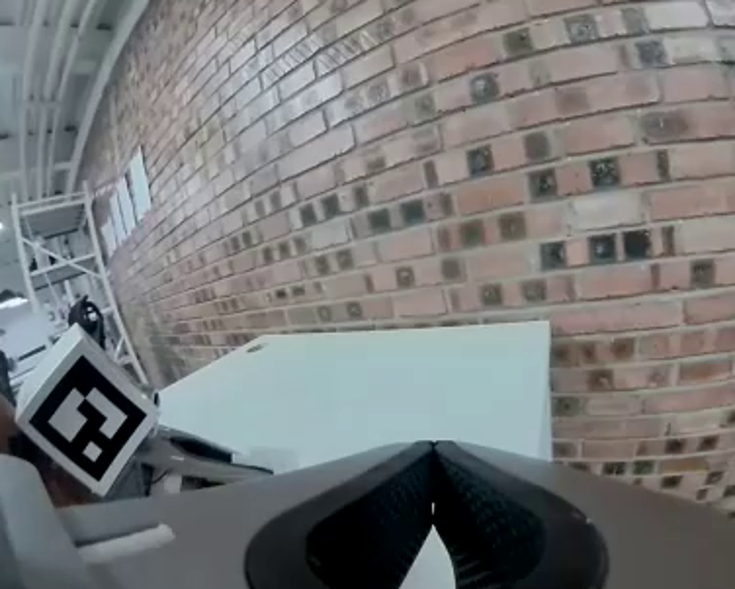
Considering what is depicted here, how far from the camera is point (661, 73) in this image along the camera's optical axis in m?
0.232

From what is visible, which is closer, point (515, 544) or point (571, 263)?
point (515, 544)

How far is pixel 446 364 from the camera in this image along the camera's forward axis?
0.417 metres

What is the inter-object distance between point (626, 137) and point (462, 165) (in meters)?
0.271

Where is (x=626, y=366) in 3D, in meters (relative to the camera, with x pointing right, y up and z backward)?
(0.450, -0.132, -0.384)

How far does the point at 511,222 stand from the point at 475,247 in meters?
0.077

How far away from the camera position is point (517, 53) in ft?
1.151

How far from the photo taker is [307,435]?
0.356m

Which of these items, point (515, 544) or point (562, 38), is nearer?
point (515, 544)

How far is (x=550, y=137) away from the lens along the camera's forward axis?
366mm

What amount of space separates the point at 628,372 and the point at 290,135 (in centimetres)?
86.9

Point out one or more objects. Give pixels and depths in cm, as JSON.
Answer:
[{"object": "brick wall", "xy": [648, 135], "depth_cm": 27.7}, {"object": "white table", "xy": [370, 384], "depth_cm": 43.7}]

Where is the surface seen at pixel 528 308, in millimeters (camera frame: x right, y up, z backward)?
(282, -25, -464)

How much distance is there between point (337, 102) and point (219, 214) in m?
0.538

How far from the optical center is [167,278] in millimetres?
1295

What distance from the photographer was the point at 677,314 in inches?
12.31

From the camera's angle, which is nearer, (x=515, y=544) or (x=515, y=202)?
(x=515, y=544)

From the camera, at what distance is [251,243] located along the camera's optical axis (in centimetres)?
84.1
